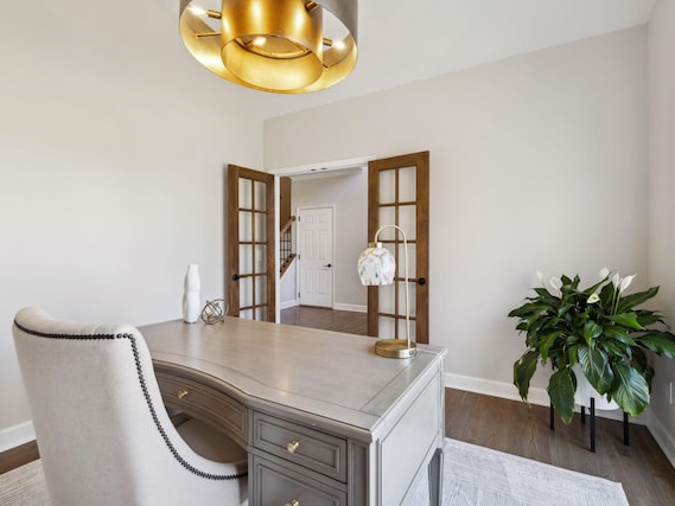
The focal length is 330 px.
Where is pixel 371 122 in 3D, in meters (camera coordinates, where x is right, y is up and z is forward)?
(0.36, 1.34, 3.42)

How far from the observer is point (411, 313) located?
3.23 metres

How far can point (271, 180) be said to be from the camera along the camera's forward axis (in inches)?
163

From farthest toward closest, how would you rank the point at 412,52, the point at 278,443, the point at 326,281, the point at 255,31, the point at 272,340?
the point at 326,281 → the point at 412,52 → the point at 272,340 → the point at 255,31 → the point at 278,443

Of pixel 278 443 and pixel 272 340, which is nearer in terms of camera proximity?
pixel 278 443

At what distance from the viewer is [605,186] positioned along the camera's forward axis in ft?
7.96

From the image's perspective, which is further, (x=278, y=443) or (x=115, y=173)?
(x=115, y=173)

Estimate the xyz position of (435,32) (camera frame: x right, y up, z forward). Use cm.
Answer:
(80, 179, 268)

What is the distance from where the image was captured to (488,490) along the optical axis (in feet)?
5.68

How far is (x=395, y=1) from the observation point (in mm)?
2459

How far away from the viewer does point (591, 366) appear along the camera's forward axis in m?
1.83

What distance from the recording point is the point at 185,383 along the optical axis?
1.30 meters

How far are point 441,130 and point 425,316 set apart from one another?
5.64ft

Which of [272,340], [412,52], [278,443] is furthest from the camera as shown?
[412,52]

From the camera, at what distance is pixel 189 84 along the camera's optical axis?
10.7 feet

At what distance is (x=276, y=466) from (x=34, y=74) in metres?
2.92

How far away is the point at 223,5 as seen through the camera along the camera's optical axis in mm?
1257

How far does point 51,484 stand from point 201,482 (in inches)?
16.4

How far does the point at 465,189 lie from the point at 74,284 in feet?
10.5

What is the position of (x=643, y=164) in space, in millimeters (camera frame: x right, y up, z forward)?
(2183, 633, 2308)

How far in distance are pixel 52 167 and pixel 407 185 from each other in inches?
109

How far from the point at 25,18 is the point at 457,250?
11.7 ft

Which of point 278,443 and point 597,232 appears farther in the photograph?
point 597,232
